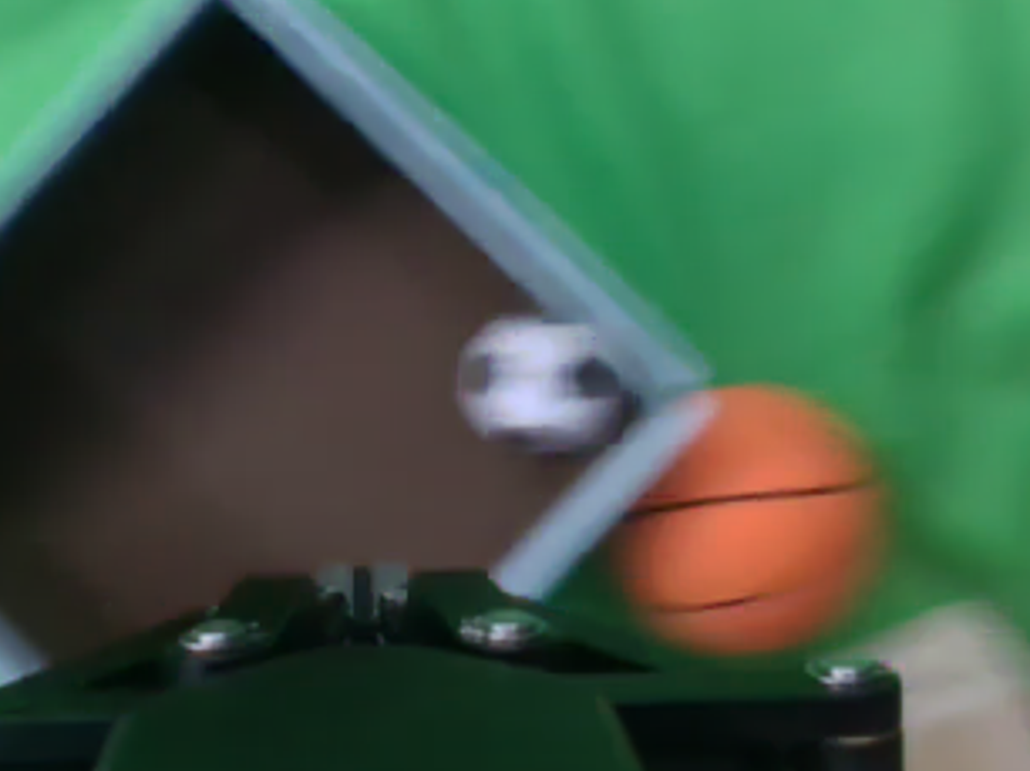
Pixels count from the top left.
**Question:** need width of the black-and-white ball at column 550, row 405
**Answer:** Around 31 mm across.

**Question:** Which one is closer to the lens, the box at column 122, row 412 or the orange basketball at column 752, row 537, in this image?
**Answer:** It looks like the orange basketball is nearer.

**Question:** Depth to the black-and-white ball at column 550, row 405, please.
**Answer:** The black-and-white ball at column 550, row 405 sits about 355 mm away.

